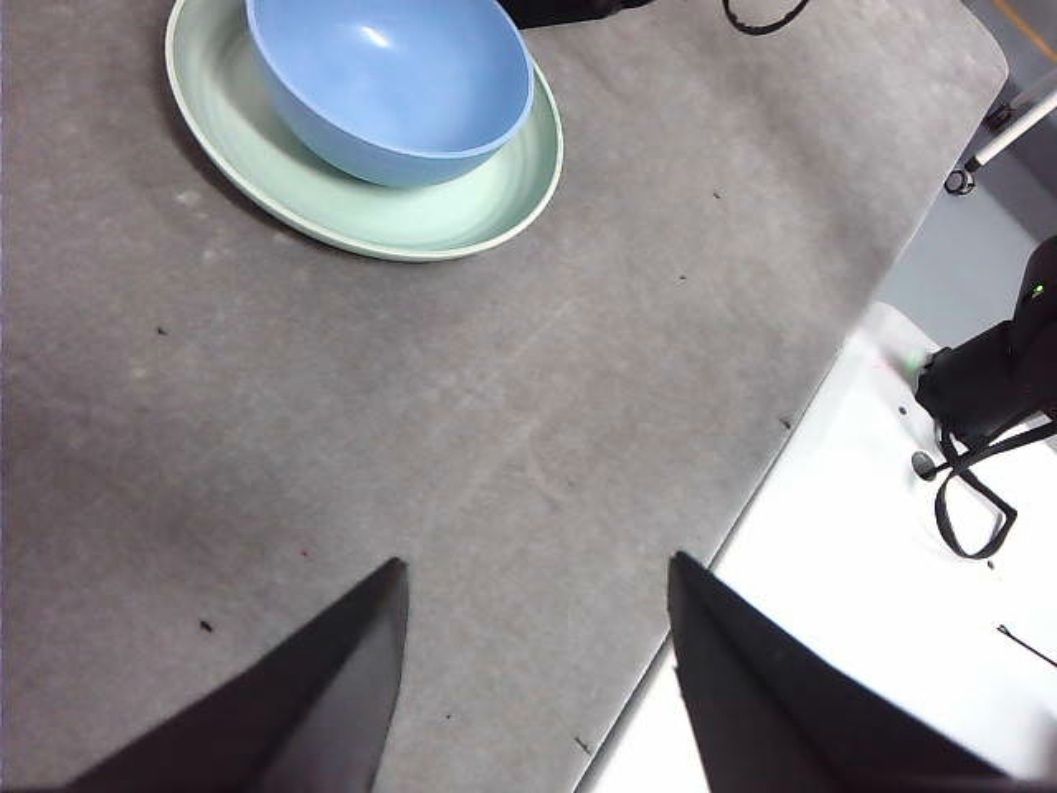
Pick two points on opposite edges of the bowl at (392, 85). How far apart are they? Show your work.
True span: about 12.8 cm
Opposite edges: (270, 93), (532, 93)
Apparent span = 532 - 270 = 262 px
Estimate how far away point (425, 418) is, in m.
0.347
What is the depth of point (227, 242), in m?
0.341
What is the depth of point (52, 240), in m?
0.308
